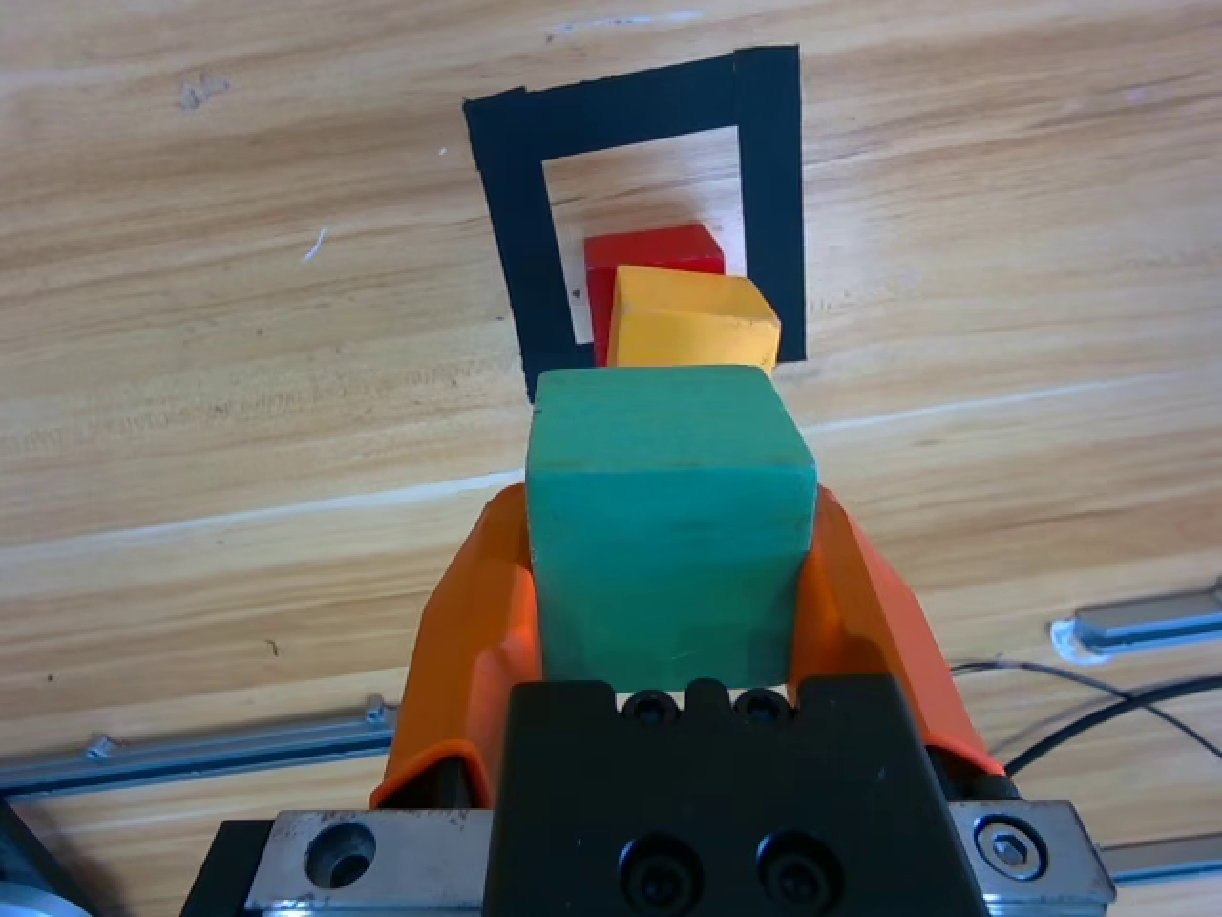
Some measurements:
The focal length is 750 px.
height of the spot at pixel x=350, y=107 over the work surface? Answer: 0.0cm
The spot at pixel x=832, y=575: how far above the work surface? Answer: 16.9cm
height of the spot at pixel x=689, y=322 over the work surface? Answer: 8.1cm
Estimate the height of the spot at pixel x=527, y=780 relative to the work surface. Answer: 20.8cm
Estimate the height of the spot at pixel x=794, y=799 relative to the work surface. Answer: 21.2cm
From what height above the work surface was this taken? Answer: 25.3cm
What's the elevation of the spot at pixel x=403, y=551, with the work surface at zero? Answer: 0.0cm
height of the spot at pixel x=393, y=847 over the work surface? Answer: 20.8cm
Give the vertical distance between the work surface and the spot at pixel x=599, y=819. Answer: 21.3cm
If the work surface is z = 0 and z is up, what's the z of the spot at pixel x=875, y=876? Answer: 21.9cm
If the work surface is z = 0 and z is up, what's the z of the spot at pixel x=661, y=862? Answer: 21.6cm
